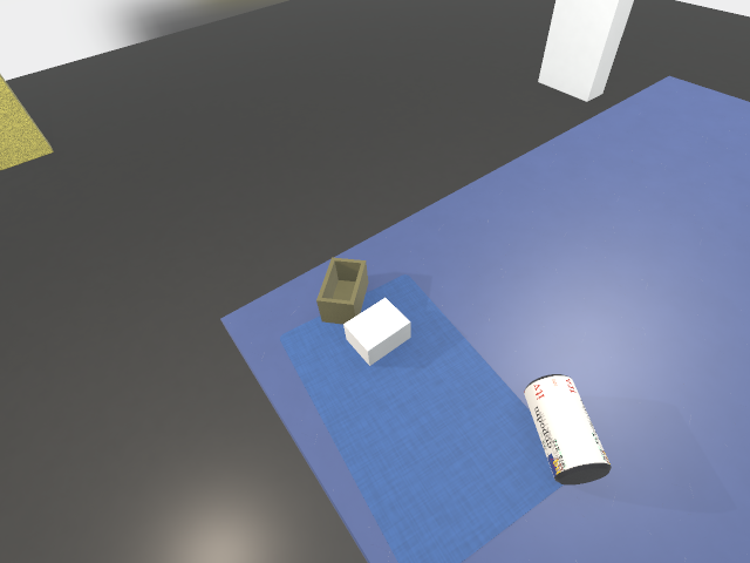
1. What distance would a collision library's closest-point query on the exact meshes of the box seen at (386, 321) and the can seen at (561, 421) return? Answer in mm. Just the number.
188
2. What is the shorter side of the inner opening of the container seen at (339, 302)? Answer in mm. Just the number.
47
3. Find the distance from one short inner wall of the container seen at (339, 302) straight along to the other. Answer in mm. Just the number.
83
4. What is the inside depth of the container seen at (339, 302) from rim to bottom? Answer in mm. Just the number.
51
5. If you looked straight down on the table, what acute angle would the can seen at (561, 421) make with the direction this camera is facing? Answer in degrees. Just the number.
1
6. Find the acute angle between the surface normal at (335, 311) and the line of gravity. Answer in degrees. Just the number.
90
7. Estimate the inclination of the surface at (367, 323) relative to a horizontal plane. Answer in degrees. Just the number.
0
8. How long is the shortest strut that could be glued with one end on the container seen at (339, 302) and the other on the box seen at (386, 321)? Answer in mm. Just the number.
11
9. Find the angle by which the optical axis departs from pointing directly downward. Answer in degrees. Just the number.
41
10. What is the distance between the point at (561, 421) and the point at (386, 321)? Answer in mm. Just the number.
276
